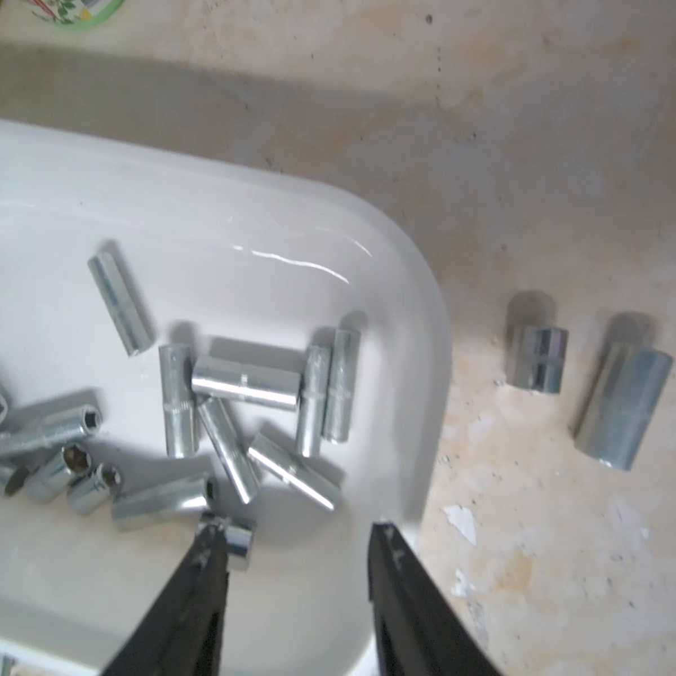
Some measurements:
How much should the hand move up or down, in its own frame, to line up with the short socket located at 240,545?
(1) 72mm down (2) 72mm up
1
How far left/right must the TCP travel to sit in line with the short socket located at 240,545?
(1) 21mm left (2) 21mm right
1
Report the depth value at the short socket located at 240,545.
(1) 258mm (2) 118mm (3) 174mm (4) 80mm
3
